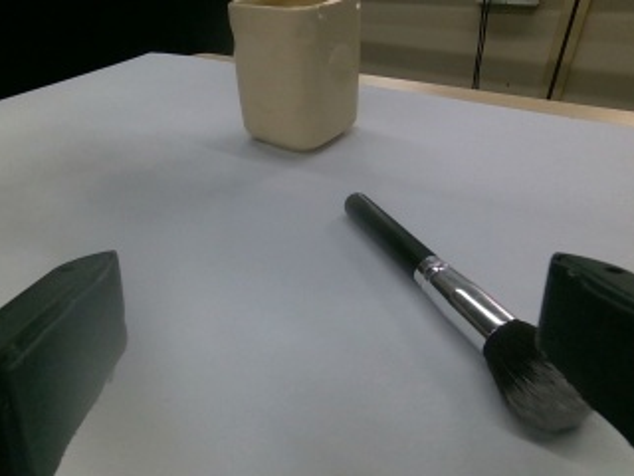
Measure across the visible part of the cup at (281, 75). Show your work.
Real span ≈ 9.5 cm
Edge pixels: (238, 75), (357, 75)
Span in pixels = 357 - 238 = 119 px
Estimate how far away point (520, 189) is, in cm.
28.9
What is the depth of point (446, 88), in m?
0.53
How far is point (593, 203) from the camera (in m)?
0.27
